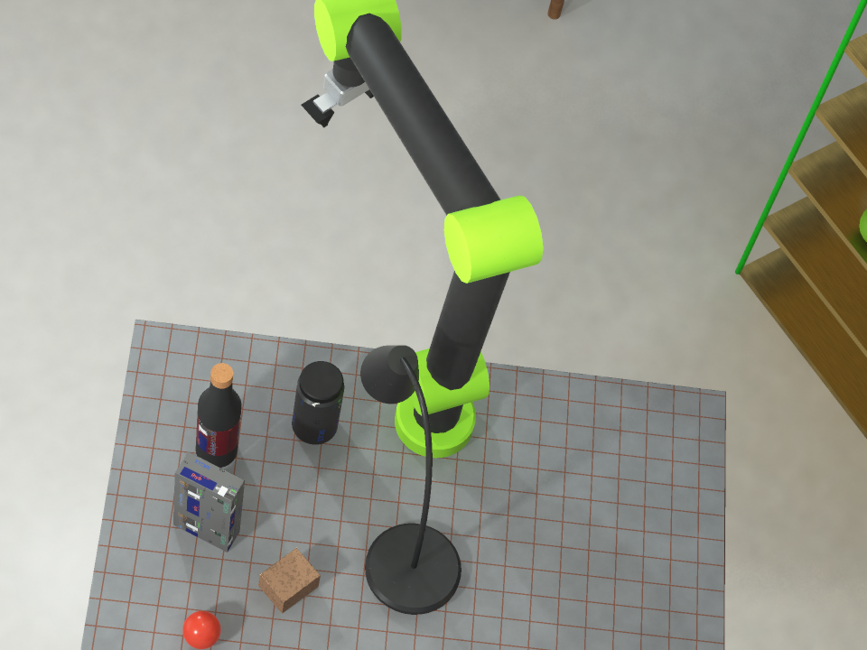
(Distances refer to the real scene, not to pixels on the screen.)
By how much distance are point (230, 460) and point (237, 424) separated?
0.10 meters

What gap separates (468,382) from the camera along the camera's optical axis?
300.4 centimetres

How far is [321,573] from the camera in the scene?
3025mm

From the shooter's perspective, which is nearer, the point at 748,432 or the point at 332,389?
the point at 332,389

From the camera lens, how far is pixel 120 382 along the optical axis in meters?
4.10

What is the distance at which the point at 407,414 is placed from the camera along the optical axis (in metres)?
3.13

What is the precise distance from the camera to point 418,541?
295.2 centimetres

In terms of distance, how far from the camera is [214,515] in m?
2.94

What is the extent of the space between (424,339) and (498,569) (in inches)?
47.60

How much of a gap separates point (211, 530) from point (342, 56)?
0.68 meters

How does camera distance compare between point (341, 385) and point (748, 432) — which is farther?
point (748, 432)

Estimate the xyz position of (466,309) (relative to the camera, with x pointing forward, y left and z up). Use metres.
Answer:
(2.781, -0.042, 0.020)

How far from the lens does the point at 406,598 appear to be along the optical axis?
3.00 meters

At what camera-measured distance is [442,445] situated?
122.36 inches

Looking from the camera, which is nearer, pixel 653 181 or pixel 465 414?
pixel 465 414

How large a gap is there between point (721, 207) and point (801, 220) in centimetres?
27.3

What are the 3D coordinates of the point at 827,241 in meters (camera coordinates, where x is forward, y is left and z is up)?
(4.205, -0.766, 0.162)
